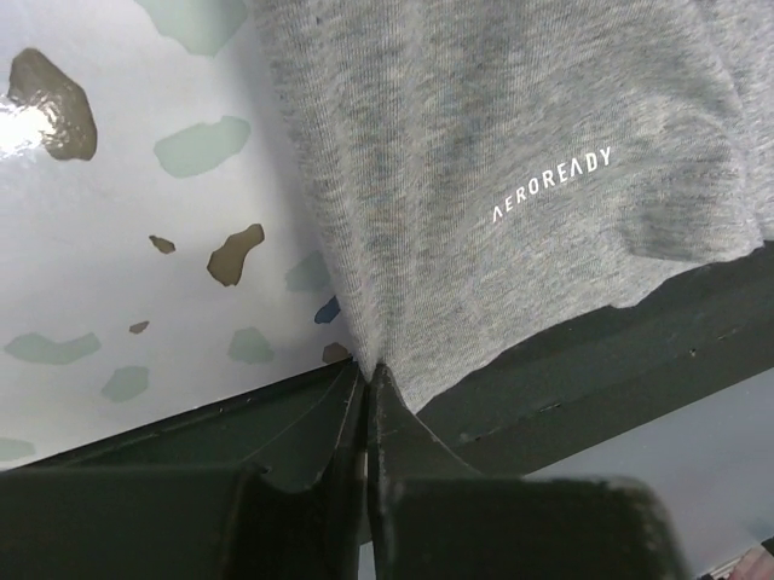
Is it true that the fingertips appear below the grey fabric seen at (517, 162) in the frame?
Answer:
yep
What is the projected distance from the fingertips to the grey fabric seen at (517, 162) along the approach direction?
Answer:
approx. 1.3 inches
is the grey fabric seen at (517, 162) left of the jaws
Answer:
nope
